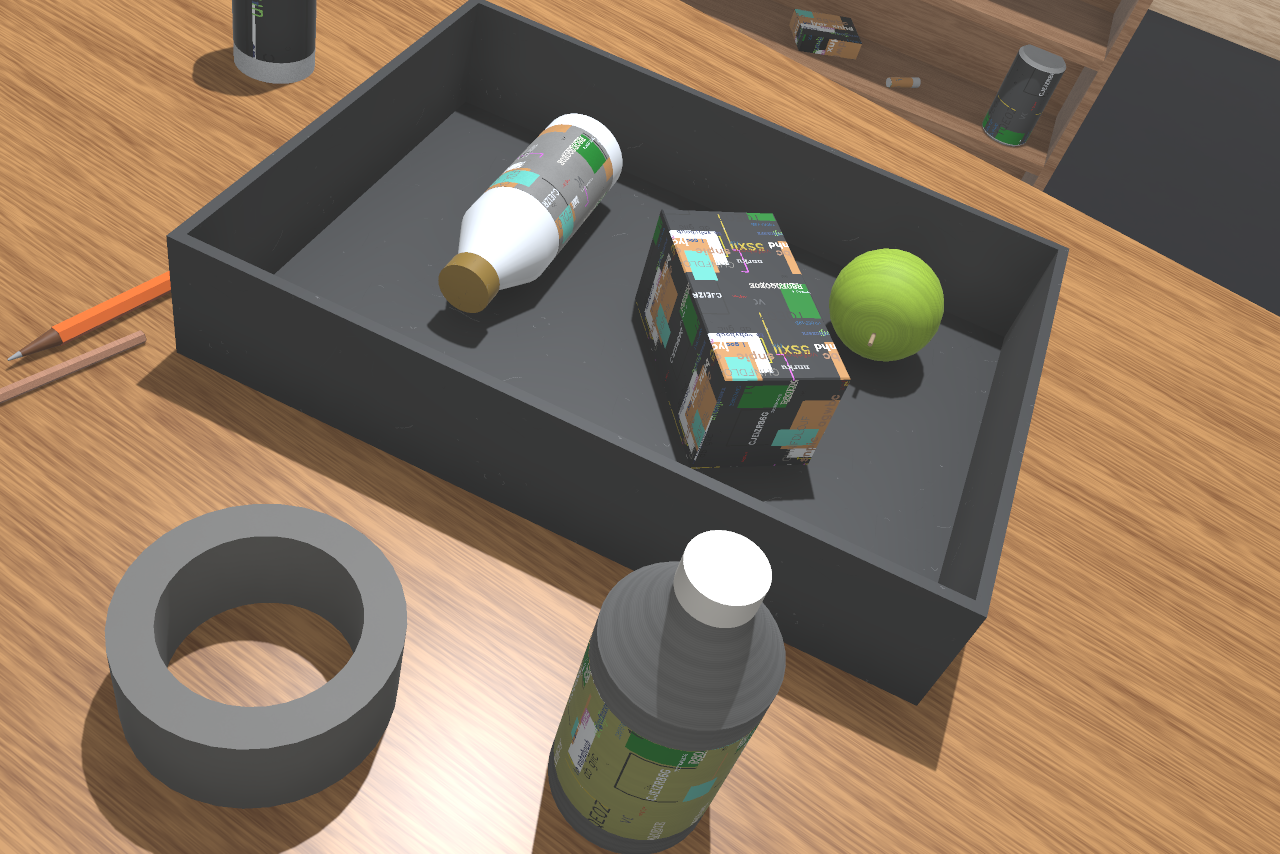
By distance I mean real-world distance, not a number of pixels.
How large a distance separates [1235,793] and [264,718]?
1.444ft

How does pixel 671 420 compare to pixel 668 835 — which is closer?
pixel 668 835

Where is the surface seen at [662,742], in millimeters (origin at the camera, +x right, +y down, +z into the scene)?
(8, 107, 396)

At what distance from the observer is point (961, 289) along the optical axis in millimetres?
732

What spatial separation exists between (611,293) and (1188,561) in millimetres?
358

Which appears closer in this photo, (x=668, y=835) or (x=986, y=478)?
(x=668, y=835)

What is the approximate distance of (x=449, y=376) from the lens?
1.701ft

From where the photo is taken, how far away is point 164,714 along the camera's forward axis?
0.409m

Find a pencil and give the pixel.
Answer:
[98, 315]

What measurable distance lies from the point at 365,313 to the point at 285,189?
0.076 metres

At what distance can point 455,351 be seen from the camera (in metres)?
0.624

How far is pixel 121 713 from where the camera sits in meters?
0.432

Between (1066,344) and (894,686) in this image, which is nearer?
(894,686)

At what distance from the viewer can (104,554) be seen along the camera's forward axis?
0.499 metres

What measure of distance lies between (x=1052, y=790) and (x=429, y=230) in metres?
0.448

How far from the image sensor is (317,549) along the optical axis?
0.469 meters

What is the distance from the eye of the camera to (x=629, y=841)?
1.486 feet

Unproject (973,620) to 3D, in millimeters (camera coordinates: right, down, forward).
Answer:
(141, 82, 491)
